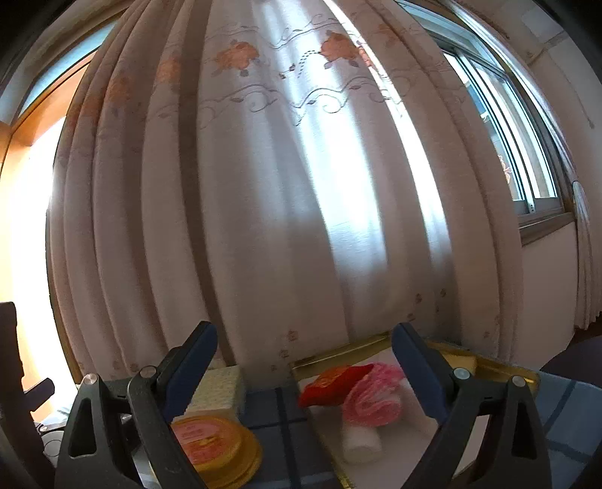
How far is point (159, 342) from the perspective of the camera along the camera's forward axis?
0.319 meters

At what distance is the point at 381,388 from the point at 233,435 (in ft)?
0.478

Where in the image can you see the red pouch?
(331, 384)

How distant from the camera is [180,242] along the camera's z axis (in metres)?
0.314

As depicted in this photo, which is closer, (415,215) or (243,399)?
(243,399)

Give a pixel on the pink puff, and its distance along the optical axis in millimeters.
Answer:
(373, 399), 176 millimeters

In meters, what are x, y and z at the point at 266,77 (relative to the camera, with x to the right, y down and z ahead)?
(-0.069, -0.342, 0.333)

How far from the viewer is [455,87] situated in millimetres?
326

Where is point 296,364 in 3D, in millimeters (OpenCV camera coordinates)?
(-12, 165, 337)

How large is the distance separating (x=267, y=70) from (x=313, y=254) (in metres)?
0.375

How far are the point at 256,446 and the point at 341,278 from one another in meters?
0.274

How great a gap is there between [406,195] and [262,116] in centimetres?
28.2

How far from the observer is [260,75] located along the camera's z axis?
1.061 ft

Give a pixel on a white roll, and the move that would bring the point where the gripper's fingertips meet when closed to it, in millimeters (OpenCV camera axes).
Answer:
[361,442], offset (50, 126, 23)

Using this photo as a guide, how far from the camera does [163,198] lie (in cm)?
30.5

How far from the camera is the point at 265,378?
35.2cm

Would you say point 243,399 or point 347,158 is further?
point 347,158

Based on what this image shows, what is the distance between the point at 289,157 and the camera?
1.120 feet

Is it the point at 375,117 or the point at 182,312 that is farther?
the point at 375,117

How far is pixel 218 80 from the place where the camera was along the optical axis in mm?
320
